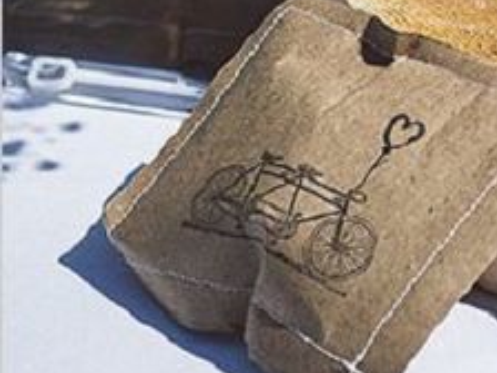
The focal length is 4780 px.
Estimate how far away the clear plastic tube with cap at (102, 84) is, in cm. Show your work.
Edges: (2, 80), (203, 89)
True size ≈ 6.1 cm
Size in pixels = √((203 − 2)² + (89 − 80)²) = 201 px
Distance = focal length × true size / size in pixels = 4780 × 6.1 / 201 = 145.1 cm
